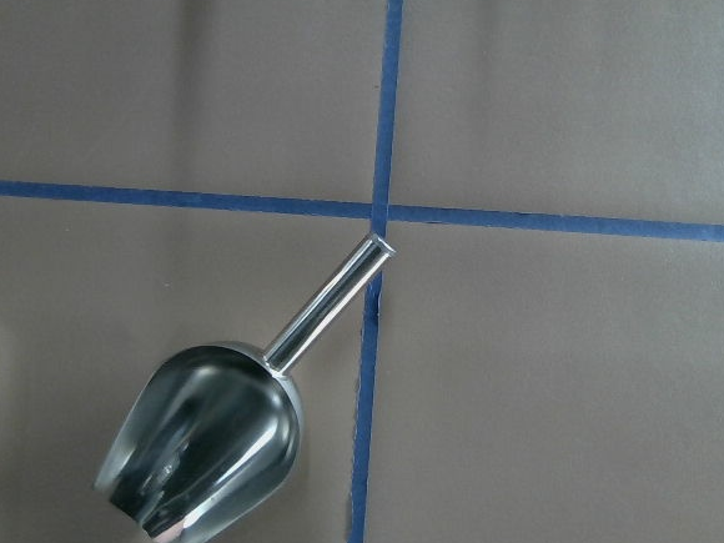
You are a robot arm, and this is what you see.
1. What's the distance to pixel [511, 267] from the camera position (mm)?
roughly 362 mm
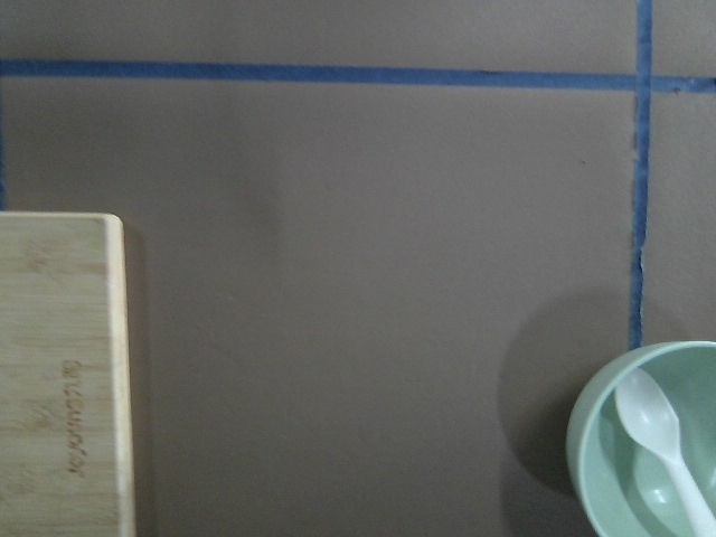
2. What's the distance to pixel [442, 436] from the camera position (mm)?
roughly 334 mm
